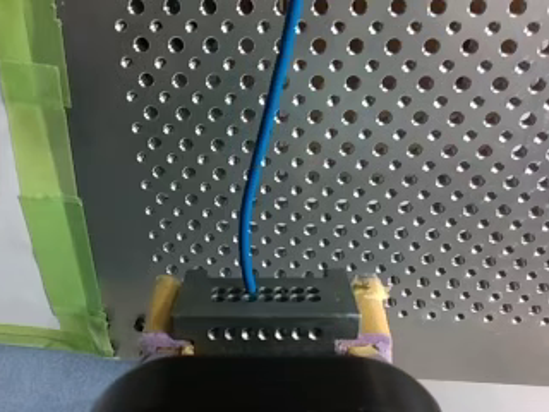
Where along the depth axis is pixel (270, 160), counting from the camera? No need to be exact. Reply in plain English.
The camera sees pixel (270, 160) at a depth of 33 centimetres.
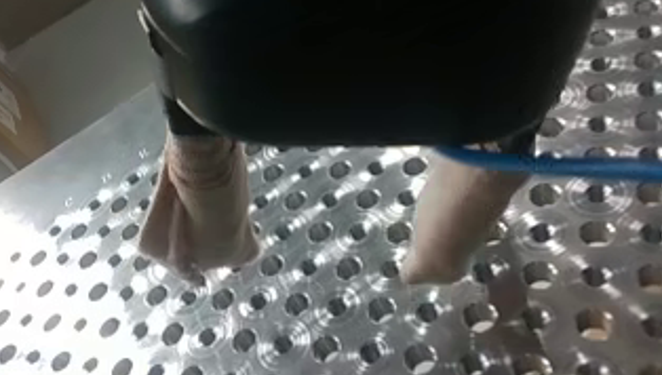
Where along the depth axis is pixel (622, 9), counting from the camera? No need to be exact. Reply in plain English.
The camera sees pixel (622, 9) at a depth of 24 centimetres.
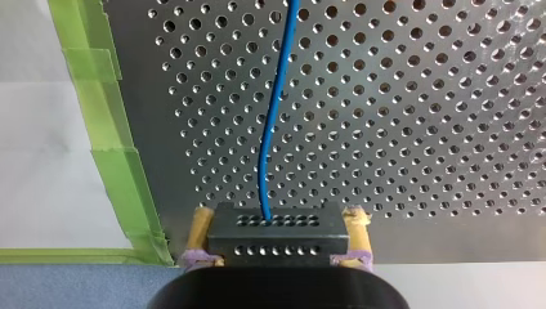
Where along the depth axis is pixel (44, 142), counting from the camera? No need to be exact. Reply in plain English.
The camera sees pixel (44, 142) at a depth of 35 centimetres.
